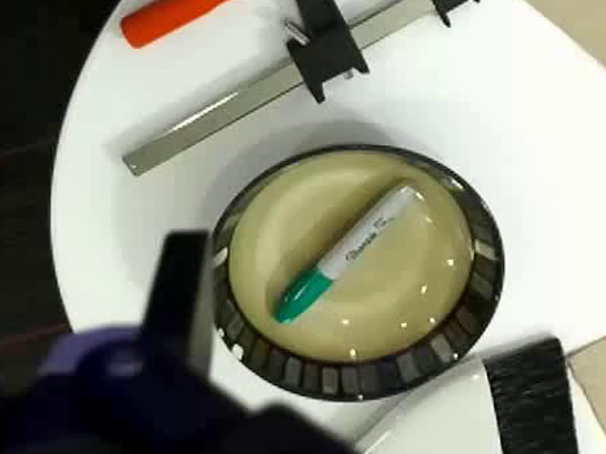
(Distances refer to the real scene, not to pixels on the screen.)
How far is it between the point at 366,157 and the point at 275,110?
68 millimetres

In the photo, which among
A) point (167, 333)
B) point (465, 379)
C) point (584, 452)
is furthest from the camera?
point (584, 452)

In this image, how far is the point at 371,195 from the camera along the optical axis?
66.4 centimetres

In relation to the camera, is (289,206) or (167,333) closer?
(167,333)

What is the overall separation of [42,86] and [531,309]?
0.865m

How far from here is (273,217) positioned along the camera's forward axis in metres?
0.659

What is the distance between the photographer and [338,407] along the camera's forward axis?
0.764 m

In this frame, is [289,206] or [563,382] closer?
[289,206]

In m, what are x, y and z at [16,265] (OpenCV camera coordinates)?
(-0.444, 0.059, 1.501)

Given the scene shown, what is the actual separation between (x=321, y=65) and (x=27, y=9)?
825 mm

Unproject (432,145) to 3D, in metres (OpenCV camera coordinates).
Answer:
(0.089, -0.056, 0.667)

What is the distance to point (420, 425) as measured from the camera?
76.0cm

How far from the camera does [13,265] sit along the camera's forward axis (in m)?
1.501

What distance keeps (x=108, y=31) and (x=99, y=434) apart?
0.524 meters

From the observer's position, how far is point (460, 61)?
63.6 centimetres

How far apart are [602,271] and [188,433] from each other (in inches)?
26.56

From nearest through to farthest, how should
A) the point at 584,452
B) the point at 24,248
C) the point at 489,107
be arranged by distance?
1. the point at 489,107
2. the point at 584,452
3. the point at 24,248

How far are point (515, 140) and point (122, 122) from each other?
10.58 inches

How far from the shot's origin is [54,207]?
0.662 m

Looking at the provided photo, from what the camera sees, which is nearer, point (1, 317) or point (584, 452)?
point (584, 452)

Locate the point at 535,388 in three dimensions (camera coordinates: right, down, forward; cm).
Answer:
(18.1, 12.5, 76.8)

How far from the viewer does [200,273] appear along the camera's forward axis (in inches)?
5.51

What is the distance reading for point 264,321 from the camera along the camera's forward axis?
0.680m
